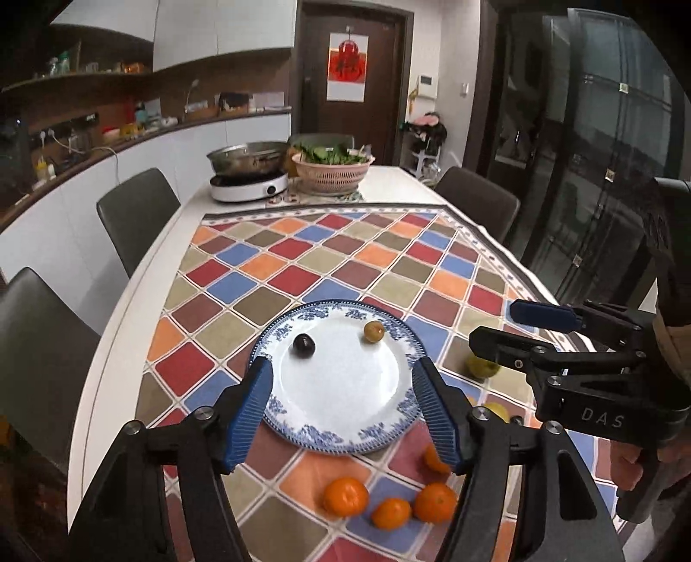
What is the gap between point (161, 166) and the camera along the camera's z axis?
4.162 ft

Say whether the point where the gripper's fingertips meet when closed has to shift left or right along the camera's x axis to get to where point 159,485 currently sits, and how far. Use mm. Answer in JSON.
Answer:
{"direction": "left", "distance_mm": 61}

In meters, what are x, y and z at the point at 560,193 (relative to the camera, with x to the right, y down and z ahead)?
(1.189, -0.548, 1.007)

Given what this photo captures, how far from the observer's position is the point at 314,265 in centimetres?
48.1

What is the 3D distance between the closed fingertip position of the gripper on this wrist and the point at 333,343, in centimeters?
21.4

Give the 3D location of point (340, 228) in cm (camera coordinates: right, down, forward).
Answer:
(-0.5, -15.2, 60.1)

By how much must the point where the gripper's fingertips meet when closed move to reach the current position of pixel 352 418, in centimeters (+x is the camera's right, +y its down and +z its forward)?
(1.1, 9.9, 13.4)

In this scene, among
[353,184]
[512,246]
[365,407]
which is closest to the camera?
[365,407]

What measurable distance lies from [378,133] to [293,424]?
249.2 centimetres

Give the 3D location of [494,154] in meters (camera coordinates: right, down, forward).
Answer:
(1.141, -1.048, 1.560)

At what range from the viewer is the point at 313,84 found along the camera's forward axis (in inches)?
67.72

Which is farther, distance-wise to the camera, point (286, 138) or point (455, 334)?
point (286, 138)

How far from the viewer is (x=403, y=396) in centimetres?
28.1

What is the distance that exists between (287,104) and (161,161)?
1036mm

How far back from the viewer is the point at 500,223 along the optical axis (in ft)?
2.195

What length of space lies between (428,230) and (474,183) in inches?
14.06

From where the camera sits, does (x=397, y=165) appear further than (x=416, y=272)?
Yes

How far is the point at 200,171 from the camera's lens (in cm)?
159.1

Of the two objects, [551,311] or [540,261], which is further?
[540,261]

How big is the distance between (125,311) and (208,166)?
166.2 centimetres

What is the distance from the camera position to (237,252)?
0.504 meters

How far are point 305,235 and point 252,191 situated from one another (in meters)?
0.258

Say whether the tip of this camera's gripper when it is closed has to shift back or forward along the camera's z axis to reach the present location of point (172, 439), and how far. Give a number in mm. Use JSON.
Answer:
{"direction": "back", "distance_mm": 65}

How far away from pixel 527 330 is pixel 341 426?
13.85 inches

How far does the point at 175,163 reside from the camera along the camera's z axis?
1466 millimetres

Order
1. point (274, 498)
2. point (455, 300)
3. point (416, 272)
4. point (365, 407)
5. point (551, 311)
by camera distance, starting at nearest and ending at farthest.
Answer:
point (551, 311)
point (274, 498)
point (365, 407)
point (455, 300)
point (416, 272)

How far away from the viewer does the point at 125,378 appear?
263 mm
